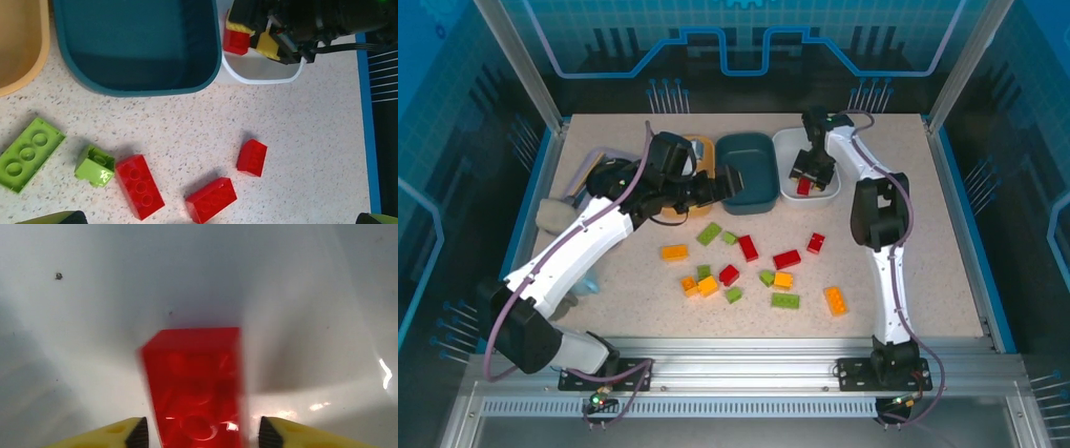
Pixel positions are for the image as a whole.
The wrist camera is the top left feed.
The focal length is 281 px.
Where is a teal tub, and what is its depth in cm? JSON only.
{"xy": [130, 16], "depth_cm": 32.5}
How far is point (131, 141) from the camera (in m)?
0.32
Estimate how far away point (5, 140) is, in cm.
24.9
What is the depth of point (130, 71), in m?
0.32
